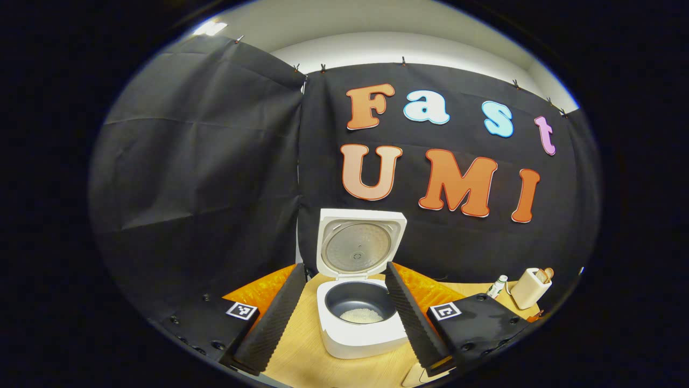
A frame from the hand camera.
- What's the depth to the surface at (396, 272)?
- About 5.0 inches.
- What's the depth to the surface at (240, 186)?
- About 26.5 inches.
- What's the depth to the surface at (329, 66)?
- About 33.7 inches.
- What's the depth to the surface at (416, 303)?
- About 3.1 inches.
